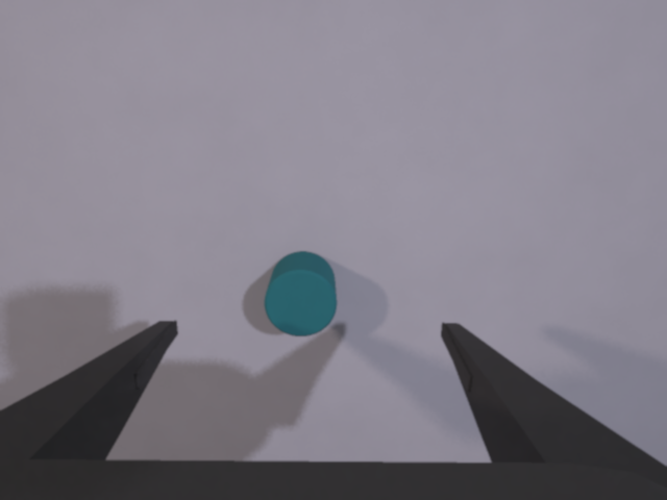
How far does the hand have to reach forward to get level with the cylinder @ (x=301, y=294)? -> 3.9 centimeters
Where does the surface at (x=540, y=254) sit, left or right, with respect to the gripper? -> right
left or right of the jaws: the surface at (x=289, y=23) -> left
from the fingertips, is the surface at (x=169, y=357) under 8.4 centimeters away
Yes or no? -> no
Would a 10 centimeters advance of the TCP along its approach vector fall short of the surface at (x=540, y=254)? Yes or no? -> no
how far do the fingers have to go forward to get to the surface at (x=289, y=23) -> 6.8 centimeters
